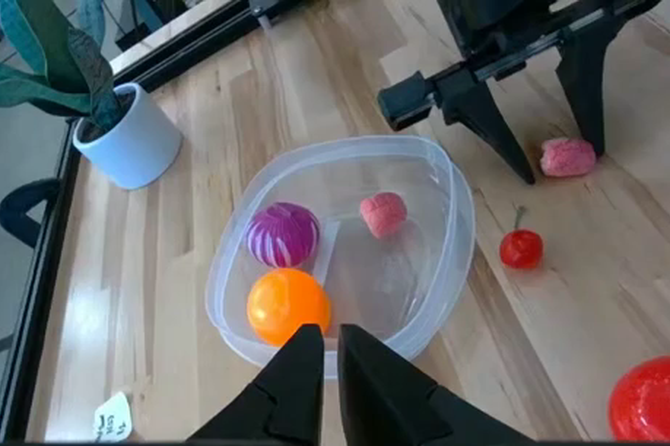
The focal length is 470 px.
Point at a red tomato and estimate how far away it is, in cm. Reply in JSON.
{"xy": [521, 242], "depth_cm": 27.2}
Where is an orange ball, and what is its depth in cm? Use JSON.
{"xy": [288, 300], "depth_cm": 29.4}
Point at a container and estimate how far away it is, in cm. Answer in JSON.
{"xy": [393, 277], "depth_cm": 31.4}
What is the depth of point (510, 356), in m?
0.255
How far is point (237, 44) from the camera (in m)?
0.607
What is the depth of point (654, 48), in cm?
31.5
